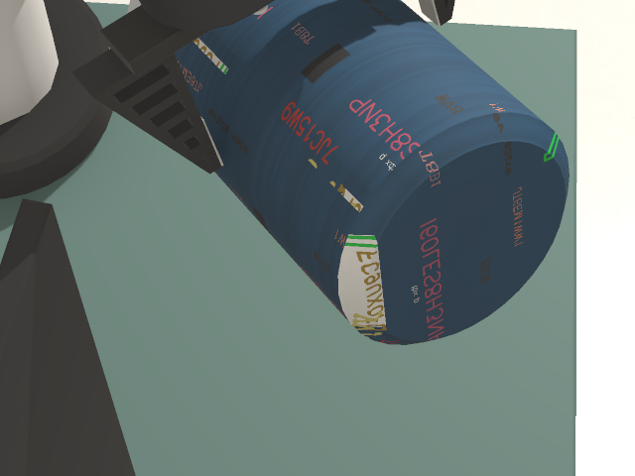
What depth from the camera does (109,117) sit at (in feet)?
3.168

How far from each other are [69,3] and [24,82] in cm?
7.7

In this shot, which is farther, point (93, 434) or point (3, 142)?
point (3, 142)

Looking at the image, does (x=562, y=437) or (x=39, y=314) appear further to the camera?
(x=562, y=437)

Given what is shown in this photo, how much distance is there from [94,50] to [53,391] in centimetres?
49.9

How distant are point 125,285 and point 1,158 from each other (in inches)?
3.80

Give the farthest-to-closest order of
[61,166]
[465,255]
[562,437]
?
[61,166]
[562,437]
[465,255]

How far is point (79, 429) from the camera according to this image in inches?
20.54

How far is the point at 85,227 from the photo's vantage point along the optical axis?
0.940 metres

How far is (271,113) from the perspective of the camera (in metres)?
0.508

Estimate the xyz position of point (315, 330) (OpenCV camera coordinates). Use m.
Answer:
(-0.001, 0.050, 0.911)

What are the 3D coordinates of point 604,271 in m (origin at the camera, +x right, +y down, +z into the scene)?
(0.329, 0.038, 1.934)

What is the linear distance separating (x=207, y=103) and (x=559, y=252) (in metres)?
0.436

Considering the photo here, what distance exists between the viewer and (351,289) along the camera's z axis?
0.488m

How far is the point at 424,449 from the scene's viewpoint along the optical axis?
0.880 metres

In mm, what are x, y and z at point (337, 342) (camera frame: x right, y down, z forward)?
(11, 56, 908)

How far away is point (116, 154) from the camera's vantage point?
0.961 m

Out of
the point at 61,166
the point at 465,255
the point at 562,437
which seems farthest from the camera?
the point at 61,166

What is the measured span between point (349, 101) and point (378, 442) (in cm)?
41.8

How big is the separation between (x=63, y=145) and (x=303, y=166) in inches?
17.90

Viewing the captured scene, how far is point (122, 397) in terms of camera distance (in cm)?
89.4

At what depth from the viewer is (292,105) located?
502mm

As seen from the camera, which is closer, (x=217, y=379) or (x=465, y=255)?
(x=465, y=255)
